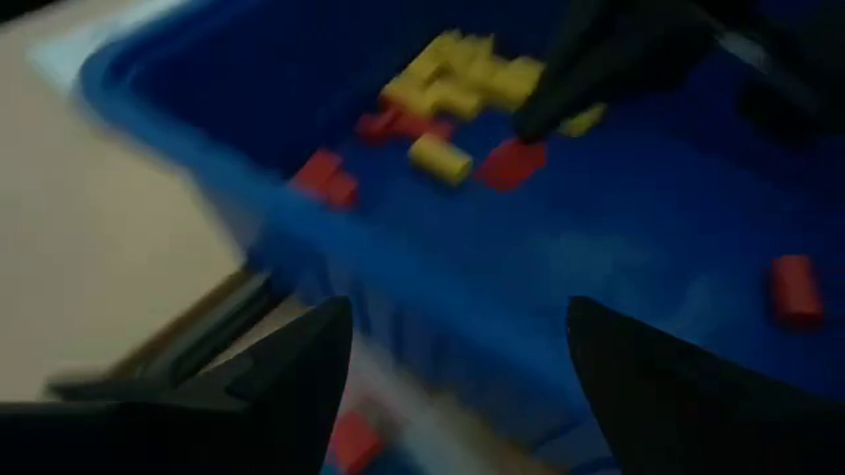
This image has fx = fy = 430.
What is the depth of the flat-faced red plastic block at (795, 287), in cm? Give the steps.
Actual size ~ 6.4 cm
Endpoints: (790, 254), (801, 326)
Size in the image = sqrt((801 - 790)**2 + (326 - 254)**2) = 73 px
Depth = focal length * actual size / size in the image = 430 * 6.4 / 73 = 37.7 cm
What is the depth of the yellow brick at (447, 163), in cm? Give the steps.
Actual size ~ 6.9 cm
Endpoints: (413, 143), (468, 175)
Size in the image = sqrt((468 - 413)**2 + (175 - 143)**2) = 64 px
Depth = focal length * actual size / size in the image = 430 * 6.9 / 64 = 46.4 cm
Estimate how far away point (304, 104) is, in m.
0.40
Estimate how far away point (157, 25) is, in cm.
26.0
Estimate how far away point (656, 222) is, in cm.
43.4
